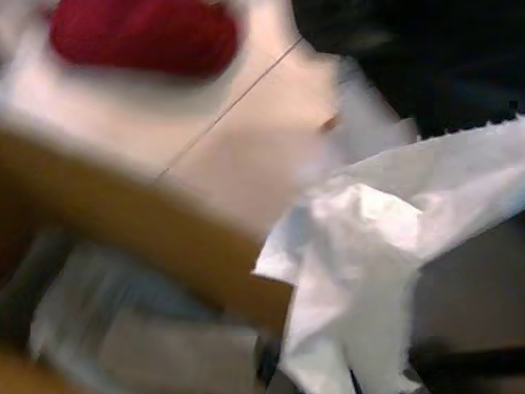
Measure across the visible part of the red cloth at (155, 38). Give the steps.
Physical span ≈ 35.0 cm
Opposite edges: (50, 38), (237, 38)
Span in the image = 237 - 50 = 187 px
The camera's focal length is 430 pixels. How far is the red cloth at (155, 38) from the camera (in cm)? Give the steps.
Distance = focal length · physical span / span in the image = 430 · 35.0 / 187 = 80.5 cm
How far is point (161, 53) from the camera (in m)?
0.807
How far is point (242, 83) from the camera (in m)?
0.891
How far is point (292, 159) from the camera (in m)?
0.851
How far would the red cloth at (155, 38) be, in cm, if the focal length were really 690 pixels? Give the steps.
Distance = focal length · physical span / span in the image = 690 · 35.0 / 187 = 129.1 cm
